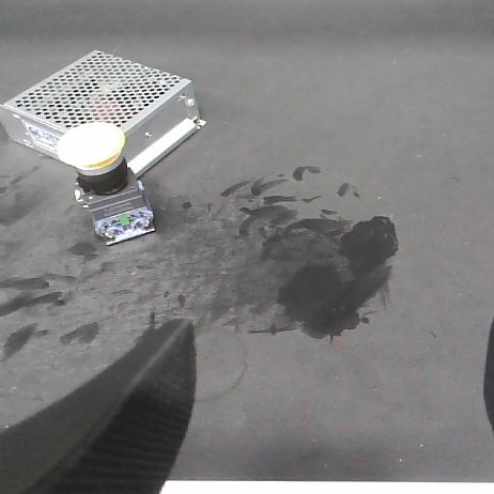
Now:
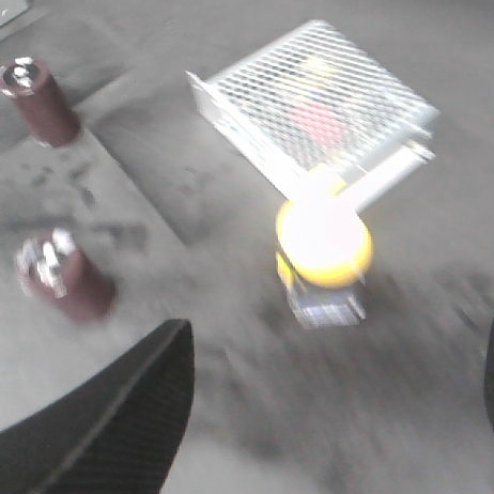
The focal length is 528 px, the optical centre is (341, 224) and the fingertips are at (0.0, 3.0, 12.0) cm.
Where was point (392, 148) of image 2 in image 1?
[171, 118]
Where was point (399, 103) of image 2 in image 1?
[167, 83]
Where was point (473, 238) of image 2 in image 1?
[249, 164]
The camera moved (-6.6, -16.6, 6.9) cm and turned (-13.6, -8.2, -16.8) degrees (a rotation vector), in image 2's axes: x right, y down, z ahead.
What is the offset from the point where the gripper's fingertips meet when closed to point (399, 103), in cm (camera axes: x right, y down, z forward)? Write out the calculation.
In image 1: (167, 83)
Lens distortion: small
Without the rotation = (167, 83) rotated by (13.6, 8.2, 16.8) degrees = (303, -93)
Disparity in y = -93 - 103 = -196 px
Pixels from centre = -93 - 224 = -317 px
Depth = (focal length * move down - pixels from centre * move ahead) / disparity = (528 * (-16.6) - (-317) * 6.9) / (-196) = (-8764.8 - (-2187.3)) / (-196) = -6577.5 / (-196) = 33.6 cm
Right of the camera = (x - centre x) * depth / focal length = (399 - 341) * 33.6 / 528 = 3.7 cm
Down from the camera = (y - centre y) * depth / focal length = (103 - 224) * 33.6 / 528 = -7.7 cm
Offset = (right, down, depth) - fingertips = (3.7, -7.7, 33.6) - (0.0, 3.0, 12.0) = (3.7, -10.7, 21.6) cm
If I closed now, would that point be between the fingertips? no
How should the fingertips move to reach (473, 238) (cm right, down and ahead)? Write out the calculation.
In image 1: (249, 164)
Lens distortion: small
Without the rotation = (249, 164) rotated by (13.6, 8.2, 16.8) degrees = (363, 20)
Disparity in y = 20 - 238 = -218 px
Pixels from centre = 20 - 224 = -204 px
Depth = (focal length * move down - pixels from centre * move ahead) / disparity = (528 * (-16.6) - (-204) * 6.9) / (-218) = (-8764.8 - (-1407.6)) / (-218) = -7357.2 / (-218) = 33.7 cm
Right of the camera = (x - centre x) * depth / focal length = (473 - 341) * 33.7 / 528 = 8.4 cm
Down from the camera = (y - centre y) * depth / focal length = (238 - 224) * 33.7 / 528 = 0.9 cm
Offset = (right, down, depth) - fingertips = (8.4, 0.9, 33.7) - (0.0, 3.0, 12.0) = (8.4, -2.1, 21.7) cm
If I closed now, would that point be between the fingertips? no
